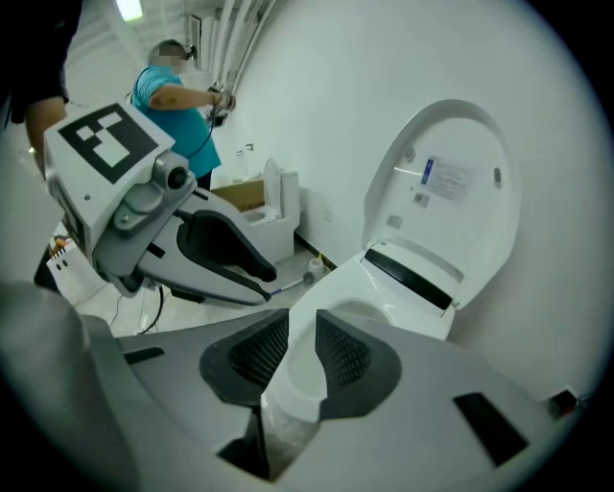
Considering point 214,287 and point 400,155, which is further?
point 400,155

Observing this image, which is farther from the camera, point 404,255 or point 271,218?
point 271,218

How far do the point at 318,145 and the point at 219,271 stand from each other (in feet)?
3.305

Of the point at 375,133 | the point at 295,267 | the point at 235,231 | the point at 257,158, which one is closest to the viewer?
the point at 235,231

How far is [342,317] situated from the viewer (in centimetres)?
9.2

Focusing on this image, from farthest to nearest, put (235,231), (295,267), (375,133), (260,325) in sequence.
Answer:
(295,267), (375,133), (235,231), (260,325)

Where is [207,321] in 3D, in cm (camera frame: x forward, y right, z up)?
(78.1, -64.3, -53.8)

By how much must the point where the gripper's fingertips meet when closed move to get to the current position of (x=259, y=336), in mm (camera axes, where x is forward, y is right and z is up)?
(-38, -18, 0)

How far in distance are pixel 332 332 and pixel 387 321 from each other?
38.2 centimetres

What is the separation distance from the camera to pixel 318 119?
77.2 centimetres

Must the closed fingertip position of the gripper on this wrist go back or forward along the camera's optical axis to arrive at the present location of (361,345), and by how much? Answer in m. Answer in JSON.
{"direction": "back", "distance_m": 0.045}

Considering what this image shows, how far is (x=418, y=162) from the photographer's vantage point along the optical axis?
0.350 meters

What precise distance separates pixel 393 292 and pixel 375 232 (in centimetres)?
23.5

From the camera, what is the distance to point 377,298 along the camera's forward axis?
1.303ft

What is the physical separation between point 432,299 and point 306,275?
2.934 feet

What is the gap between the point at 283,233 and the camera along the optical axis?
3.912 ft

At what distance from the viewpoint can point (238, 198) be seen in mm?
1269

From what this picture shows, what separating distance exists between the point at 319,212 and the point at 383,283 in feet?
2.448

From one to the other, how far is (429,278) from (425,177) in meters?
0.301

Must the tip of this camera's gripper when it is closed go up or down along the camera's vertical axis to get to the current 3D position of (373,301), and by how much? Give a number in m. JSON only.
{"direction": "down", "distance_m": 0.133}

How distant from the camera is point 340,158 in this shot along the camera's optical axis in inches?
29.22

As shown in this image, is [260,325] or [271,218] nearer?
[260,325]

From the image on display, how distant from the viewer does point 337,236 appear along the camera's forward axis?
38.25 inches

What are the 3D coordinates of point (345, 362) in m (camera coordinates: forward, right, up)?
(0.073, 0.025, -0.076)

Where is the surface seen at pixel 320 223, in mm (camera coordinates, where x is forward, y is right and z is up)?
(1091, 121, 126)

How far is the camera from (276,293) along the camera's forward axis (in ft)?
3.230

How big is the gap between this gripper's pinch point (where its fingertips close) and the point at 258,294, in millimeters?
31
